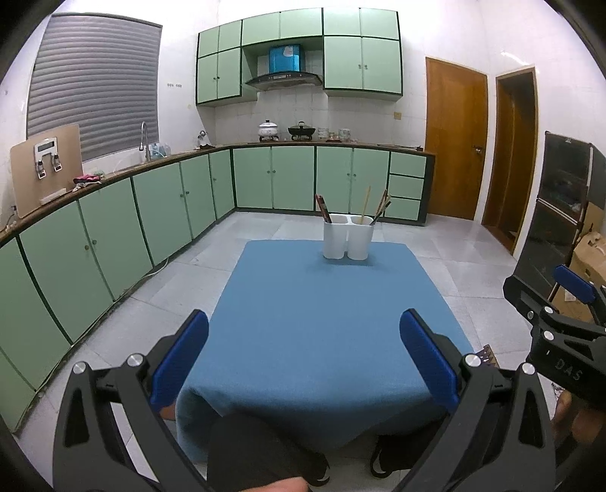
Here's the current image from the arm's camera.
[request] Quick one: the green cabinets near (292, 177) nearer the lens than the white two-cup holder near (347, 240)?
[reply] nope
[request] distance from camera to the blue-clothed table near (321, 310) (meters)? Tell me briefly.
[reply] Close to 0.52 meters.
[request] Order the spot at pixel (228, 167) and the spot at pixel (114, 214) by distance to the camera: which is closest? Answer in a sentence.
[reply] The spot at pixel (114, 214) is in front.
